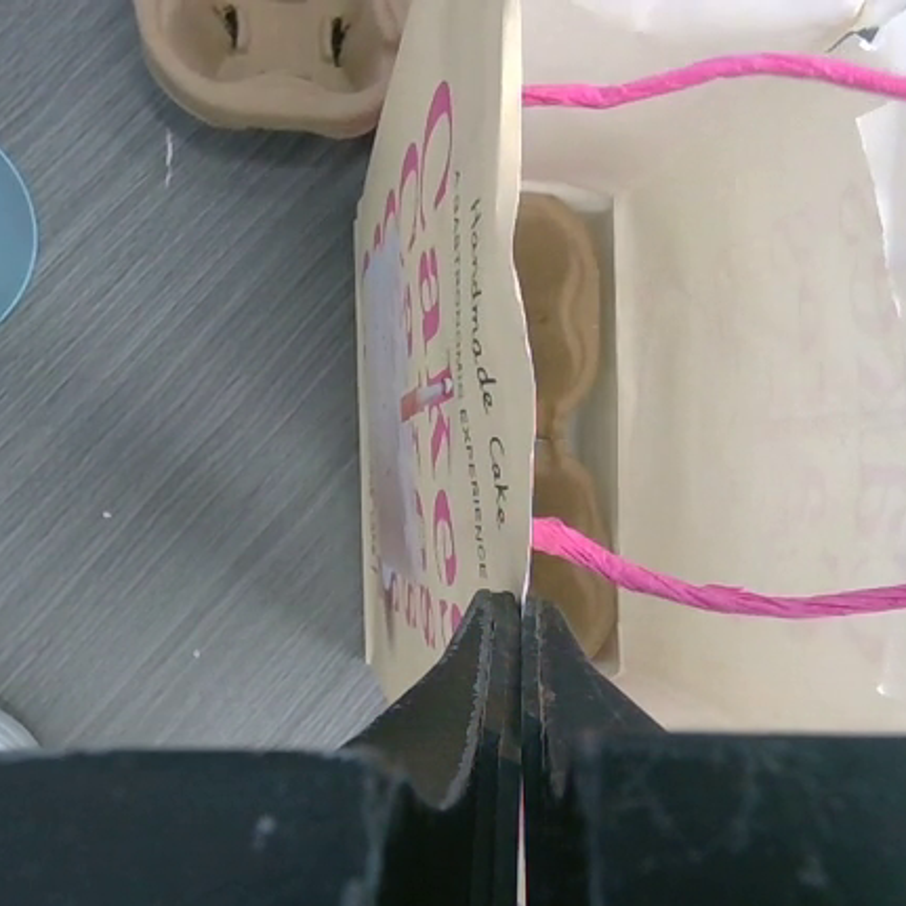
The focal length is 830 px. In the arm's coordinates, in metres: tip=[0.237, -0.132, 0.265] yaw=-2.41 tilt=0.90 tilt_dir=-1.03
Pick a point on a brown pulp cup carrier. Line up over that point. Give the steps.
Brown pulp cup carrier: pixel (251, 64)
Spot straight below the gripper: (395, 544)
Offset right in the image ≈ -0.065 m
Offset up in the image ≈ 0.209 m
Image right, in the arm's axes = (cos(yaw), sin(yaw)) = (cos(-2.41), sin(-2.41)) = (-0.744, -0.668)
Image up, in the arm's axes = (-sin(yaw), cos(yaw)) = (0.668, -0.744)
Move = offset right × image right + offset up × image up = -0.065 × (-0.744, -0.668) + 0.209 × (0.668, -0.744) = (0.188, -0.112) m
Goal = tip + move = (0.237, -0.132) + (0.188, -0.112) = (0.425, -0.244) m
Length of the move = √(0.188² + (-0.112)²) = 0.219 m
Lined up before the move (within 0.02 m)? 0.219 ≥ 0.02, so no
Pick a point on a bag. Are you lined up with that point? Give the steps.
Bag: pixel (801, 341)
Spot straight below the gripper: (395, 544)
Offset right in the image ≈ 0.116 m
Offset up in the image ≈ 0.073 m
Image right, in the arm's axes = (cos(yaw), sin(yaw)) = (cos(-2.41), sin(-2.41)) = (-0.744, -0.668)
Image up, in the arm's axes = (-sin(yaw), cos(yaw)) = (0.668, -0.744)
Move = offset right × image right + offset up × image up = 0.116 × (-0.744, -0.668) + 0.073 × (0.668, -0.744) = (-0.038, -0.132) m
Goal = tip + move = (0.237, -0.132) + (-0.038, -0.132) = (0.199, -0.264) m
Length of the move = √((-0.038)² + (-0.132)²) = 0.137 m
Lined up (within 0.02 m)? 0.137 ≥ 0.02, so no
